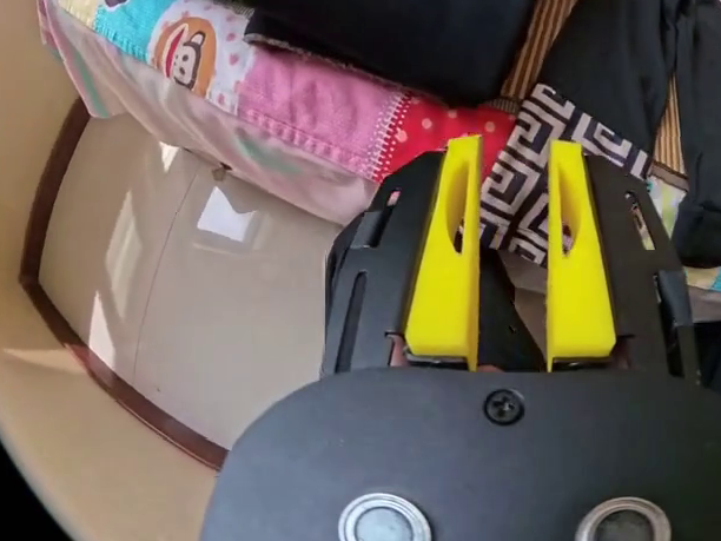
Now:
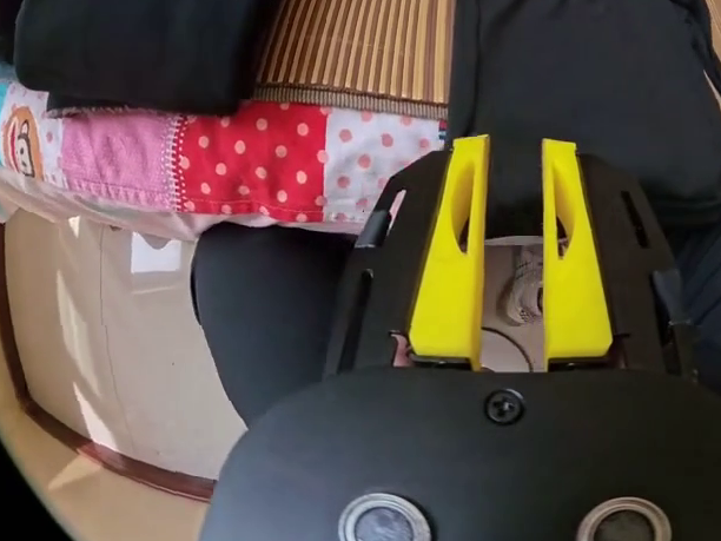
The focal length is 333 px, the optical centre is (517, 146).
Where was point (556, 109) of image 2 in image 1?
[715, 181]
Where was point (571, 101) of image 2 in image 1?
out of view
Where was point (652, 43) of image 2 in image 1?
out of view
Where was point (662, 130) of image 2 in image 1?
out of view
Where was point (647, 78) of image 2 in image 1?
out of view
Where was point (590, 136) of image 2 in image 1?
out of view
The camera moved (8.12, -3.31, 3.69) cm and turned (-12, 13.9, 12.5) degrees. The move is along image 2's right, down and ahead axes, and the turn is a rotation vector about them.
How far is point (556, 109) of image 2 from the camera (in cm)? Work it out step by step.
In image 1: (715, 181)
Lens distortion: too large to triangulate
Depth ≈ 29.8 cm
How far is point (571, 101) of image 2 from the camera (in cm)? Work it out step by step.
In image 1: out of view, so can't triangulate
Depth ≈ 31.1 cm
